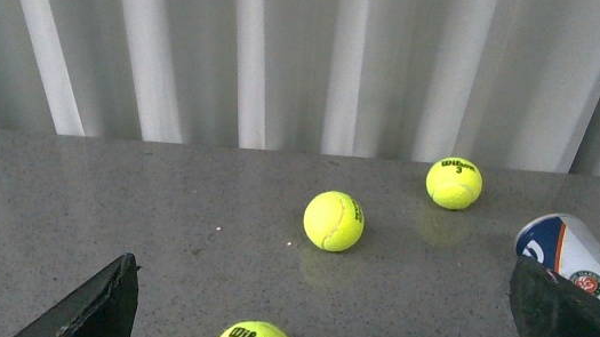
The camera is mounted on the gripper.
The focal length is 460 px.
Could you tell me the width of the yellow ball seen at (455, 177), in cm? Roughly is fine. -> 7 centimetres.
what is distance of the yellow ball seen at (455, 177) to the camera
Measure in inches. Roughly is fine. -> 23 inches.
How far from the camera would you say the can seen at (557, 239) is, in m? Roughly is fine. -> 0.41 metres.
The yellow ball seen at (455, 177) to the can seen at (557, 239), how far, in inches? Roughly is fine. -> 7 inches.
